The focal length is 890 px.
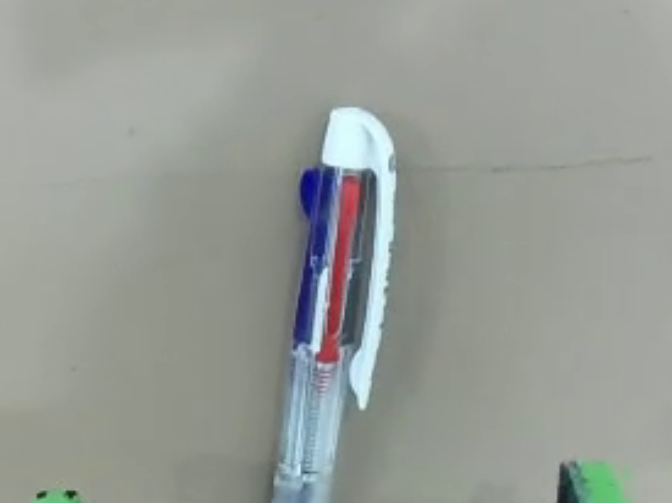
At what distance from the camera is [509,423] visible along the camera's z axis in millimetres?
164

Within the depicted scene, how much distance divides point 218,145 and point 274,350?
0.124ft

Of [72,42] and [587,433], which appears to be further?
[587,433]

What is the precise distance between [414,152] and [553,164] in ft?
0.08

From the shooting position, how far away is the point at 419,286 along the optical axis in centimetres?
15.2

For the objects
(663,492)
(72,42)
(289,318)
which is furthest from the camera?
(663,492)

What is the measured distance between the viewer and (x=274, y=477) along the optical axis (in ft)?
0.52

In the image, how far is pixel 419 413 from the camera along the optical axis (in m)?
0.16

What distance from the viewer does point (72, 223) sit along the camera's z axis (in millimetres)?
141

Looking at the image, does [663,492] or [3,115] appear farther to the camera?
[663,492]

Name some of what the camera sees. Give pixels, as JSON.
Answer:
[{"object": "clear pen", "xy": [323, 457]}]

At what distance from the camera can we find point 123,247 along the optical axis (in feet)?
0.47

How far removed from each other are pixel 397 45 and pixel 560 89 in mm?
29

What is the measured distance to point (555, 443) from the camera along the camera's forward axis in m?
0.17

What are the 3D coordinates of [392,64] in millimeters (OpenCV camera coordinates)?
(9, -30, 139)

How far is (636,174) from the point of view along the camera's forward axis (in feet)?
0.49

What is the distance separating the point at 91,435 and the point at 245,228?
1.92 inches

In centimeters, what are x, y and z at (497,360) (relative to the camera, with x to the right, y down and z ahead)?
(3.0, 2.0, 15.9)
